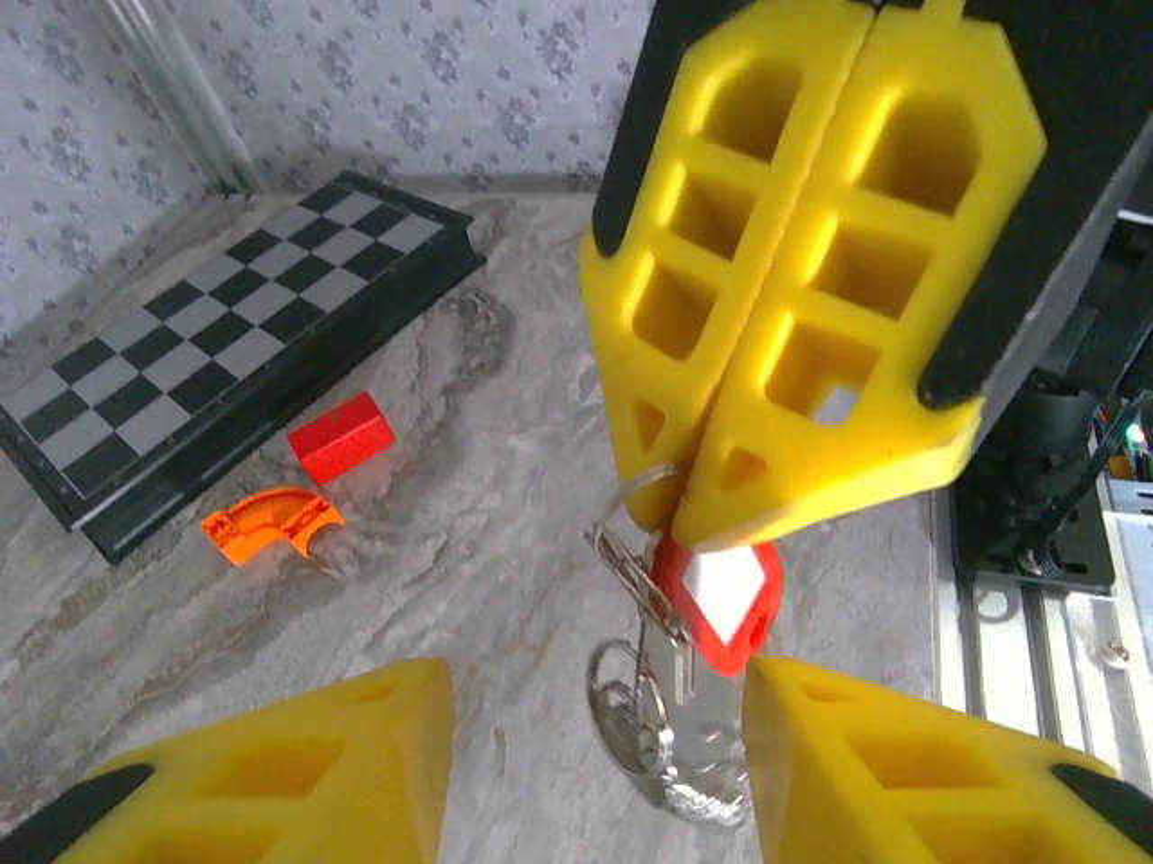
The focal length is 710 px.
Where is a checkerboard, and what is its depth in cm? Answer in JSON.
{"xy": [217, 342], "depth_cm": 52.2}
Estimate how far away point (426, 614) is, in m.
0.40
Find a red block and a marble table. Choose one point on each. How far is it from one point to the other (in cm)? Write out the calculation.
Red block: pixel (343, 436), depth ≈ 45.5 cm
Marble table: pixel (485, 504), depth ≈ 43.8 cm
Difference in the image plane ≈ 10.3 cm
Depth difference = 45.5 - 43.8 = 1.7 cm
Distance = √(difference in the image plane² + depth difference²) = √(10.3² + 1.7²) = 10.4 cm
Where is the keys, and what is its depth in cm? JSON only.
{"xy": [717, 609], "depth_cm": 10.8}
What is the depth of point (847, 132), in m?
0.07
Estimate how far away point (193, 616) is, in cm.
41.9
